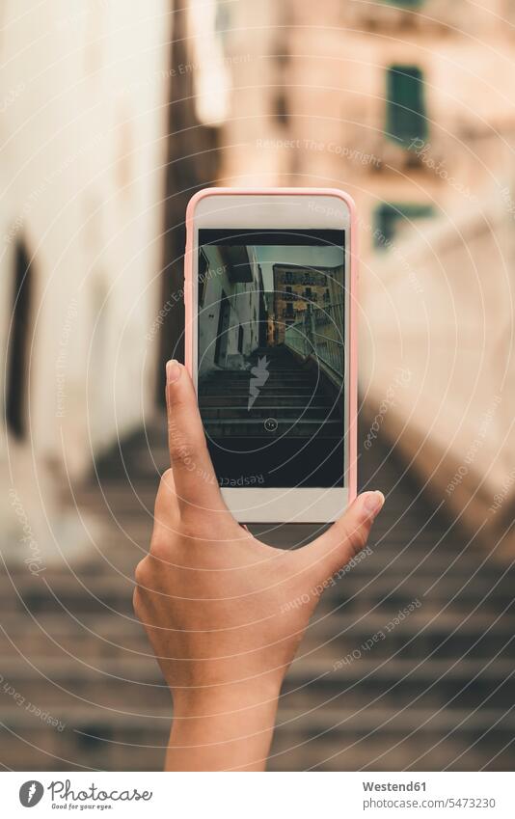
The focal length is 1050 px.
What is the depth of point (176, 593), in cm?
42.1
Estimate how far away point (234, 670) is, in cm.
40.4
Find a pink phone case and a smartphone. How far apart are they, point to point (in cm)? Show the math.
Pink phone case: at (352, 295), depth ≈ 42.8 cm
Smartphone: at (274, 347), depth ≈ 42.8 cm
Difference across the image ≈ 3.8 cm
Depth difference = 42.8 − 42.8 = 0.0 cm
Straight-line distance = √(difference across the image² + depth difference²) = √(3.8² + 0.0²) = 3.8 cm
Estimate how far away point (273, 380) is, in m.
0.430
